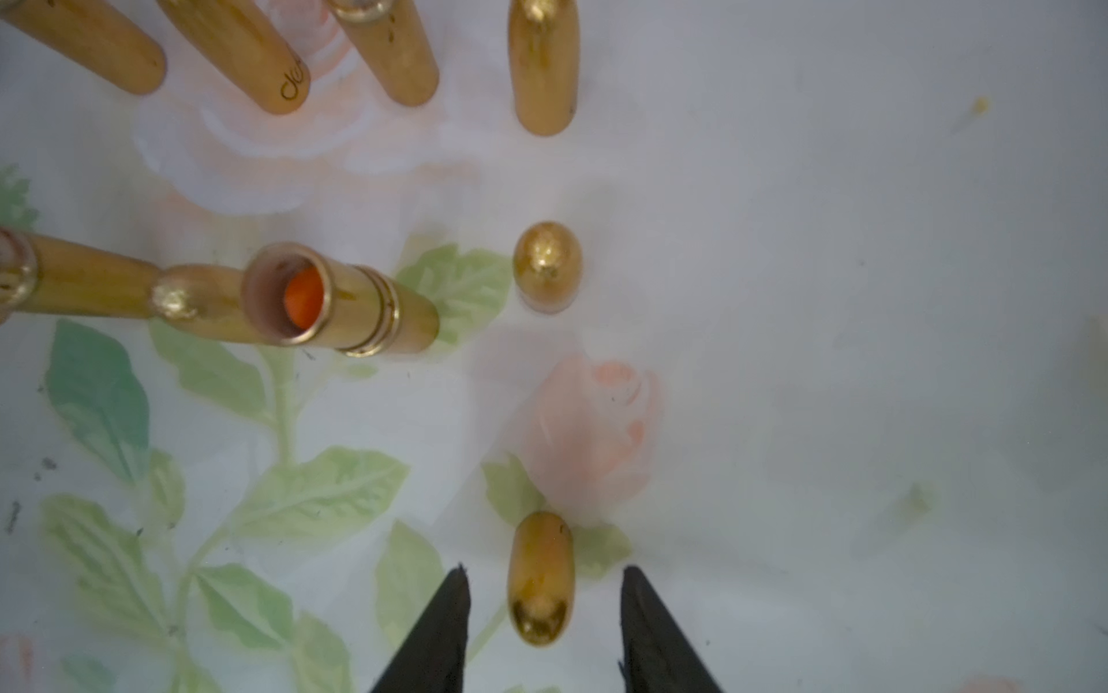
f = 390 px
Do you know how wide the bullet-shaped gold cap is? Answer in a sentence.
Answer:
In reality, the bullet-shaped gold cap is 1.7 cm wide.
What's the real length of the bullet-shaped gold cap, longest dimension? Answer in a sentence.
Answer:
Lengthwise, the bullet-shaped gold cap comes in at around 3.6 cm.
